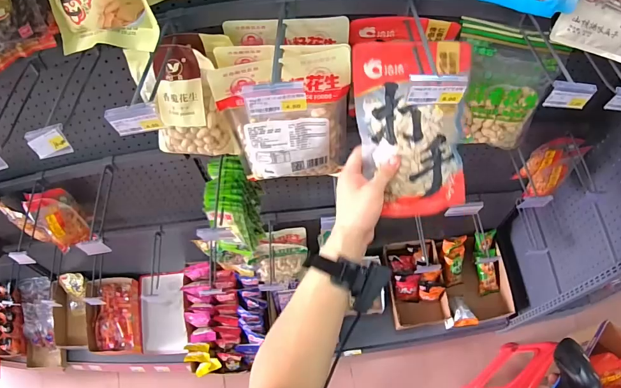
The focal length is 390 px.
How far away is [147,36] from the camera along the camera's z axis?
383 mm

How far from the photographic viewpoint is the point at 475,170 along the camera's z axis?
0.916m

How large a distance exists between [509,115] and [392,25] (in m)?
0.249

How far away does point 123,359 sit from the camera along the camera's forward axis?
120.4cm

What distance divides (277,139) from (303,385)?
0.316m

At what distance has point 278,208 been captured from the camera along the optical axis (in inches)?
38.93

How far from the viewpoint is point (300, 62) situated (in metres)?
0.447

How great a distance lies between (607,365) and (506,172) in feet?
1.922

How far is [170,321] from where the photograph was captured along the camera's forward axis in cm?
128.5

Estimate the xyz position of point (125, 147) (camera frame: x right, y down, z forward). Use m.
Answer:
(-0.386, -0.095, 0.737)

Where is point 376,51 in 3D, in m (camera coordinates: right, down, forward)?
(0.075, -0.177, 0.460)

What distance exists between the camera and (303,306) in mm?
438

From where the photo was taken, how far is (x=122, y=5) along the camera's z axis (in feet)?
1.122

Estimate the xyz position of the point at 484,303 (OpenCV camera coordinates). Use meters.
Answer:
(0.644, 0.421, 1.338)

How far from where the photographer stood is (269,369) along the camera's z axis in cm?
42.1

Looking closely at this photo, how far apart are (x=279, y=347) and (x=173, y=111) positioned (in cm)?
36.1
